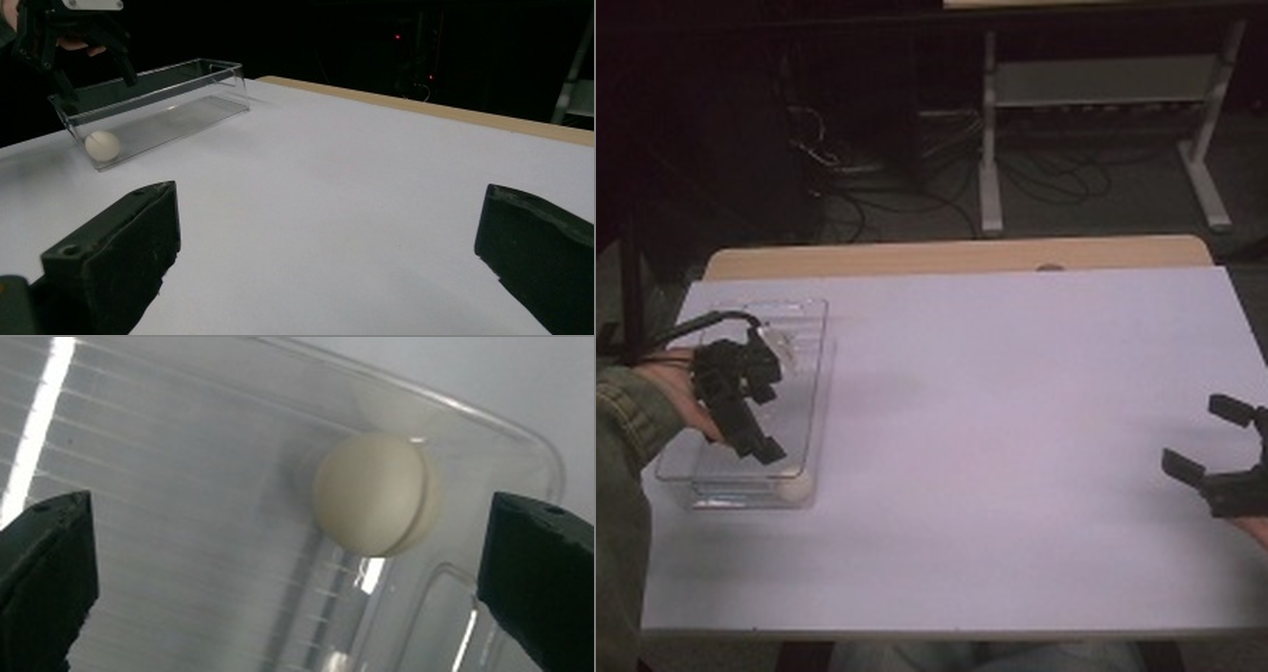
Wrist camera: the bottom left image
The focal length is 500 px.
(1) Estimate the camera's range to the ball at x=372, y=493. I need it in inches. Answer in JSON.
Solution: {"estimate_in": 5.7}
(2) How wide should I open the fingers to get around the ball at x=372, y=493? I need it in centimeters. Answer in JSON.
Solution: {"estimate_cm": 3.7}
